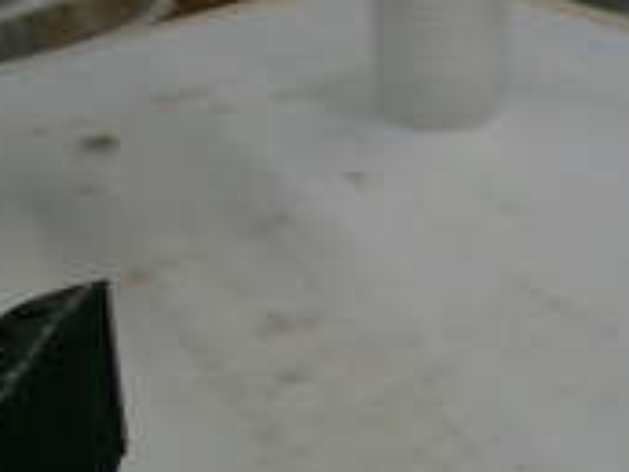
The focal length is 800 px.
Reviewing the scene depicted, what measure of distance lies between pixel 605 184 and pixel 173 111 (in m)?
0.254

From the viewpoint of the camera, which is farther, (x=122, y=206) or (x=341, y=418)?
(x=122, y=206)

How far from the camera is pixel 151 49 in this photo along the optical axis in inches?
23.03

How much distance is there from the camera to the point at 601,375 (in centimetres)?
25.5

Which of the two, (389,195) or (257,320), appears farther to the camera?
(389,195)

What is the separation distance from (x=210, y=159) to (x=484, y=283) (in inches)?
7.04

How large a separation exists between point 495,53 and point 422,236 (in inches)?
5.18

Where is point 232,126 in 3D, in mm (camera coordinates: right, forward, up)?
(-46, 457, 61)

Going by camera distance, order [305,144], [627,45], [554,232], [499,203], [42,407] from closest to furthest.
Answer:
[42,407]
[554,232]
[499,203]
[305,144]
[627,45]

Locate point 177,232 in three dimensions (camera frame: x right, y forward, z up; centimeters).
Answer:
(-6.1, 36.1, 0.1)

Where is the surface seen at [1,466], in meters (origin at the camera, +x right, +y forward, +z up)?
(-0.028, 0.072, -0.021)

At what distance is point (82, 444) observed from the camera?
89 millimetres

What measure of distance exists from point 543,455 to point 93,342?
172 mm

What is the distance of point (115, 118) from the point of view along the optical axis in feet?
1.581

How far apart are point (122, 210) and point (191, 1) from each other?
180.2cm

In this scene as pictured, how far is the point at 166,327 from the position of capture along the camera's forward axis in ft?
0.989

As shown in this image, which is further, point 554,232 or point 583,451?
point 554,232

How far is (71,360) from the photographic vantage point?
88 millimetres

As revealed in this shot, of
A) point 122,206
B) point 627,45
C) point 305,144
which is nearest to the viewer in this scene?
point 122,206

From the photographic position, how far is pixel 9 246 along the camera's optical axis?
0.366 metres

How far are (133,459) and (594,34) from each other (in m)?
0.416

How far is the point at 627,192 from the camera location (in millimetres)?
351

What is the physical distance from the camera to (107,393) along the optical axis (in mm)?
97
